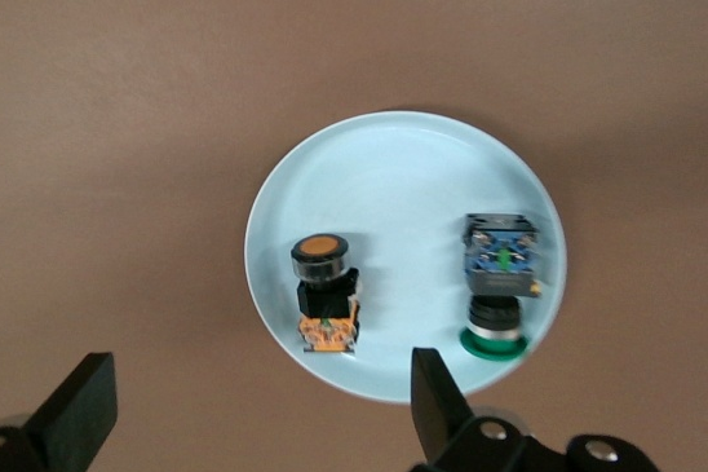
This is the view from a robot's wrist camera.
the blue-and-green component sideways distance from gripper - 11.8 cm to the right
lateral move to align with the light blue plate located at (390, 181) - 6.5 cm to the right
jaw tips to the light blue plate forward along the gripper's pointing direction - 13.8 cm
